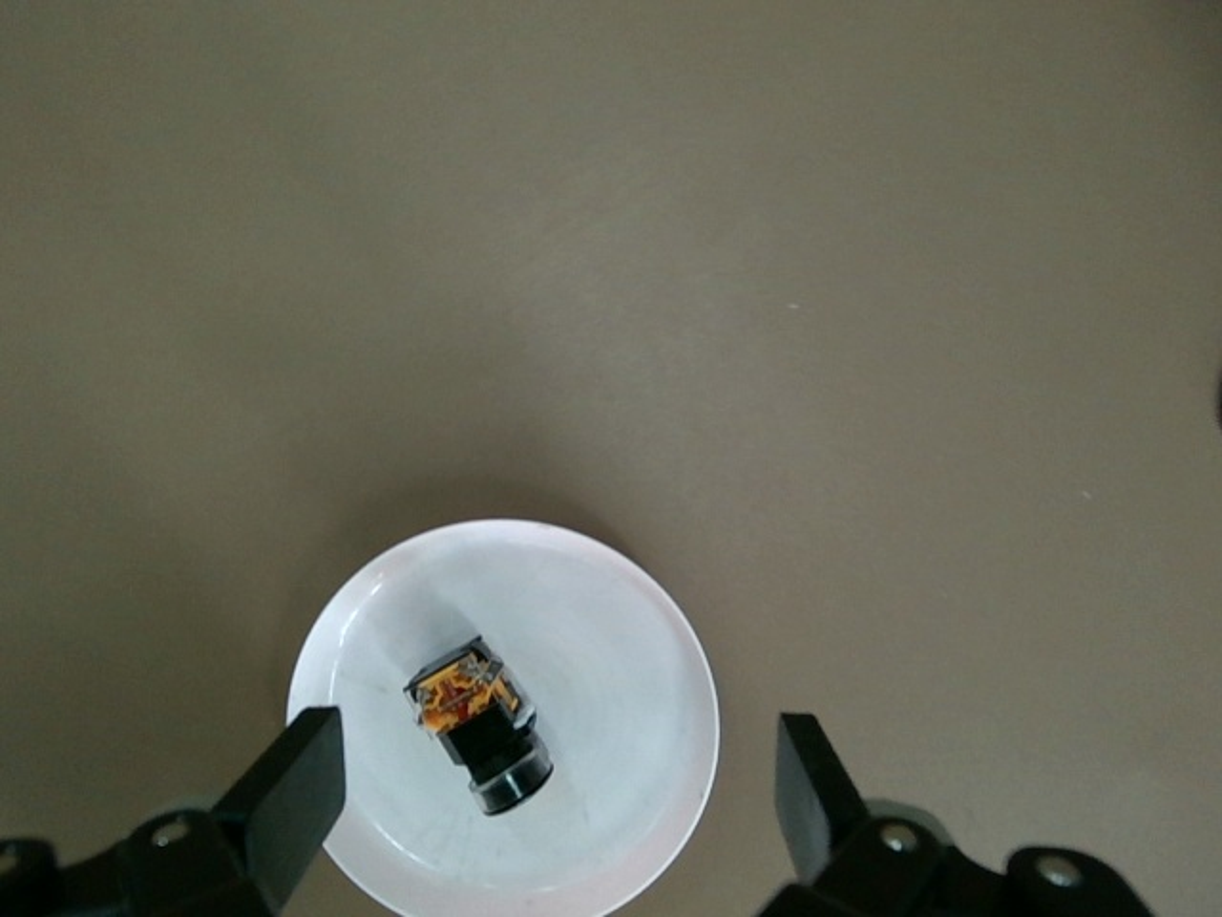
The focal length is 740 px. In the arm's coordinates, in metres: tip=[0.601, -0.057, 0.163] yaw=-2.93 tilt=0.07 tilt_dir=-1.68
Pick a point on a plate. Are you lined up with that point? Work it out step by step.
Plate: at (596, 640)
Spot straight below the gripper: (579, 580)
Offset right in the picture: about 0.007 m
Offset up in the picture: about -0.027 m
Picture right, in the arm's axes = (cos(yaw), sin(yaw)) = (cos(-2.93), sin(-2.93)) = (-0.978, -0.210)
Picture up, in the arm's axes = (-sin(yaw), cos(yaw)) = (0.210, -0.978)
Move = offset right * picture right + offset up * picture up = 0.007 * (-0.978, -0.210) + (-0.027) * (0.210, -0.978) = (-0.013, 0.025) m
Target = tip + move = (0.601, -0.057) + (-0.013, 0.025) = (0.588, -0.032) m
Length of the move = sqrt((-0.013)^2 + 0.025^2) = 0.028 m
Lined up (within 0.02 m)? 0.028 >= 0.02, so no
